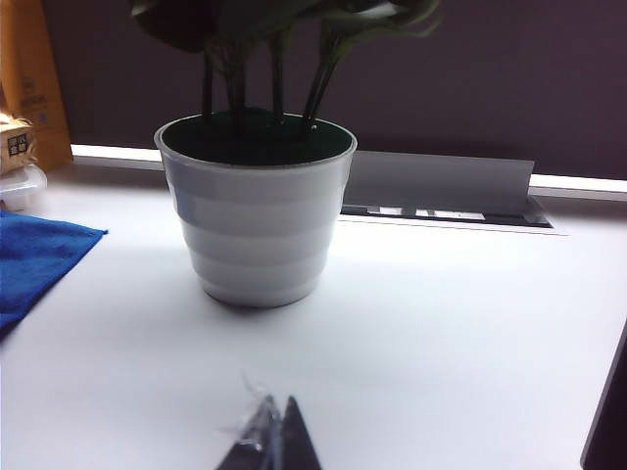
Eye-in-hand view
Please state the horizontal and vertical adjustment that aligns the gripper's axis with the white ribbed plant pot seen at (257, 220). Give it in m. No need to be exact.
0.04 left, then 0.07 down
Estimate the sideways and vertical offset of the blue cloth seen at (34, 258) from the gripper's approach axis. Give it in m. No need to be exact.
0.27 left, then 0.15 down
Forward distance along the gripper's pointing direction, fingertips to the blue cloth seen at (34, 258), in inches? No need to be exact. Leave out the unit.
12
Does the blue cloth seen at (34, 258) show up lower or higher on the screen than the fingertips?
higher
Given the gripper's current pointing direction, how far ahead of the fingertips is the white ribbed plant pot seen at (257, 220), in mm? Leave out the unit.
221
